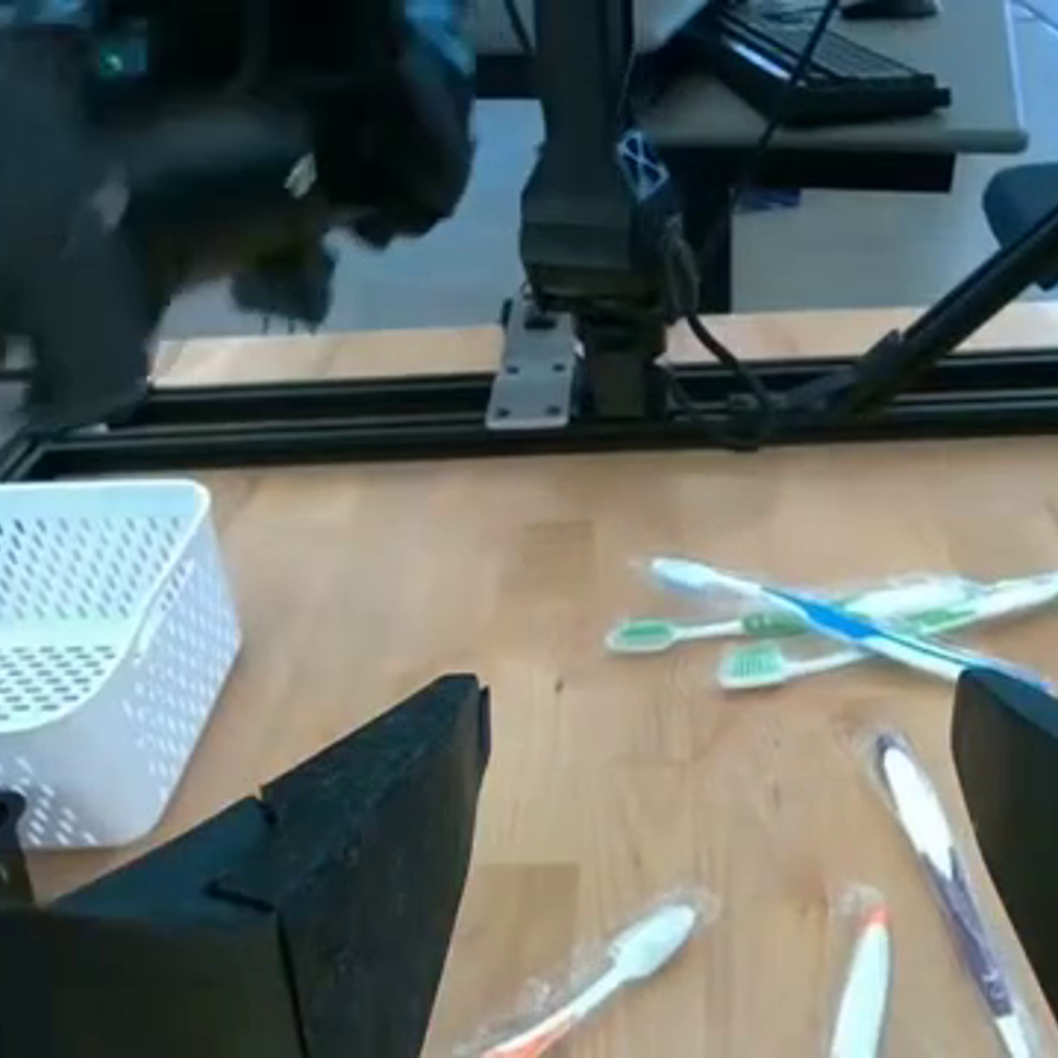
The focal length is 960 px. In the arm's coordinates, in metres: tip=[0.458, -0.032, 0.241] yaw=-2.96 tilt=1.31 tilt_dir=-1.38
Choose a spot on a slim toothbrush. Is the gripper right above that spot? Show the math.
Slim toothbrush: at (868, 974)
Where the gripper would land: below the picture
Gap right in the picture ≈ 0.060 m
Gap up in the picture ≈ 0.098 m
Picture right, in the arm's axes = (cos(yaw), sin(yaw)) = (cos(-2.96), sin(-2.96)) = (-0.984, -0.181)
Picture up, in the arm's axes = (-sin(yaw), cos(yaw)) = (0.181, -0.984)
Move = gap right * picture right + gap up * picture up = 0.060 * (-0.984, -0.181) + 0.098 * (0.181, -0.984) = (-0.041, -0.107) m
Target = tip + move = (0.458, -0.032) + (-0.041, -0.107) = (0.417, -0.139) m
Distance to move = sqrt((-0.041)^2 + (-0.107)^2) = 0.115 m
Lined up (within 0.02 m)? 0.115 >= 0.02, so no
